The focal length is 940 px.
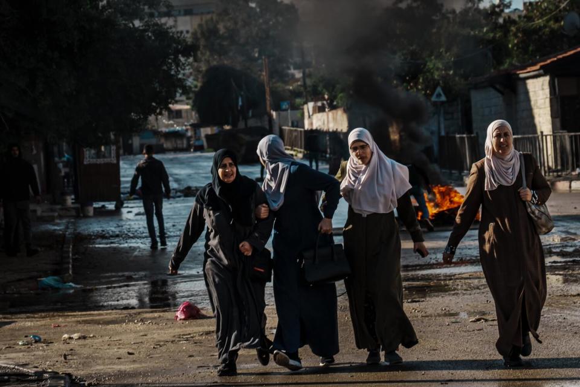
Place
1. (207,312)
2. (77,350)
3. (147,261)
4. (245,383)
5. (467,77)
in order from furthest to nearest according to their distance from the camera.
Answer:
(467,77)
(147,261)
(207,312)
(77,350)
(245,383)

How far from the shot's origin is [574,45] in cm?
3375

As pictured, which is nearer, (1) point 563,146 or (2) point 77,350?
(2) point 77,350

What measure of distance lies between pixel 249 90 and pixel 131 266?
65189 mm

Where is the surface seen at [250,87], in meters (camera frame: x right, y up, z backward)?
(-3.29, 8.78, -78.50)

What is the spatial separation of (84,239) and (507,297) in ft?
43.9

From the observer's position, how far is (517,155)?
6.13m

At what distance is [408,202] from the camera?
6.44 meters

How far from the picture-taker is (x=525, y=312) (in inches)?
237

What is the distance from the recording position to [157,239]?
58.2 feet

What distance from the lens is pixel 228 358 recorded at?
6168 millimetres

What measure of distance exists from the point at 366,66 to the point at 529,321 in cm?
2507

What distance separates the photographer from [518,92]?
91.7 ft

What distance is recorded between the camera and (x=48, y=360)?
23.4 ft

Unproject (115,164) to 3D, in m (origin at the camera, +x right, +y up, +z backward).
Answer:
(-4.87, 0.82, -26.27)

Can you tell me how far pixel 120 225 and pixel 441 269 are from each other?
10773 mm

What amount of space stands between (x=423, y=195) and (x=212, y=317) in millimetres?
7052

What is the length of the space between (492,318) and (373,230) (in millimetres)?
2039

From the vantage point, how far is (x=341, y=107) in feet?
149

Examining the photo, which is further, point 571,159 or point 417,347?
point 571,159

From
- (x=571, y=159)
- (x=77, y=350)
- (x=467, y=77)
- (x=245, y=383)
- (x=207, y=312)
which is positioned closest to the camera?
(x=245, y=383)

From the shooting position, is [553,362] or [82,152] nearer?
[553,362]

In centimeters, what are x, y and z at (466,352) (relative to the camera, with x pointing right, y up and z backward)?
(120, -109, -644)
